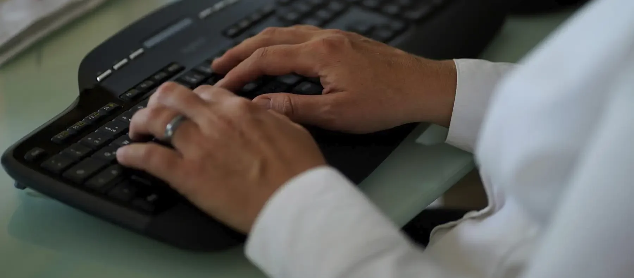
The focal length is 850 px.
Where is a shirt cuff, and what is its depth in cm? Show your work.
Location: (473, 99)
Endpoints: (458, 147), (485, 60)
Size in the image = √((485 − 458)² + (147 − 60)²) = 91 px
Actual size ≈ 7.5 cm
Distance from the camera = focal length × actual size / size in the image = 850 × 7.5 / 91 = 70.1 cm
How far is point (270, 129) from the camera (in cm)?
62.3
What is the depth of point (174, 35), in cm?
77.3
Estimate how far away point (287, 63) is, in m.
0.70
